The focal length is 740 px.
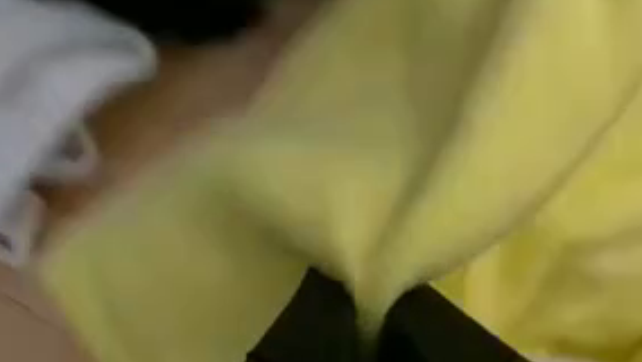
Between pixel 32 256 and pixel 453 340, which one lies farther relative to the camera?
pixel 32 256

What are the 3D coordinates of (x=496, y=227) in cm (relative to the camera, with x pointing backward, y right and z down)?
(-10.1, 2.4, 0.6)

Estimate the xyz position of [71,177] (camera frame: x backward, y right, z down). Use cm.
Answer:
(-32.4, -11.2, -0.2)

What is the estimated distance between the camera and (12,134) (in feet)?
0.954

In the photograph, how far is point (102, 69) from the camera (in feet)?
0.917

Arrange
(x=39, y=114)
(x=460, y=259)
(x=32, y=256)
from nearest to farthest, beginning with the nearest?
(x=460, y=259) < (x=39, y=114) < (x=32, y=256)

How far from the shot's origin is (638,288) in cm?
23.5

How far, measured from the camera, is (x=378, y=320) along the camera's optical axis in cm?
8.9

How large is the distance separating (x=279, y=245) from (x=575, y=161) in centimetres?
4.8

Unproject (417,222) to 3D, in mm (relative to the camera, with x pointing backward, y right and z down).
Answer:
(-98, 13, 5)

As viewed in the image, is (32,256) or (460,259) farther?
(32,256)

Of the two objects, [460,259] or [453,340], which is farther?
[460,259]

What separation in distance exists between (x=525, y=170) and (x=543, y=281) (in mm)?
141

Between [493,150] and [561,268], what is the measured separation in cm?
14.5

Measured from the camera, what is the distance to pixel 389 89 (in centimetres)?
11.9

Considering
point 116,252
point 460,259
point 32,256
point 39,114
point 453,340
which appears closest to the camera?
point 453,340

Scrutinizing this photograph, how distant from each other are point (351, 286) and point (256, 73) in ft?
0.668

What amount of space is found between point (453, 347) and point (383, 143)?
0.132 feet

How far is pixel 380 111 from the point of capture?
11.6 cm

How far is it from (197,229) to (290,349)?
70 millimetres

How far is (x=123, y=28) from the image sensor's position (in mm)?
281

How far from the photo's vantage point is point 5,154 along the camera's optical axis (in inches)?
11.55

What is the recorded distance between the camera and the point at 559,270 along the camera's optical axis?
233mm
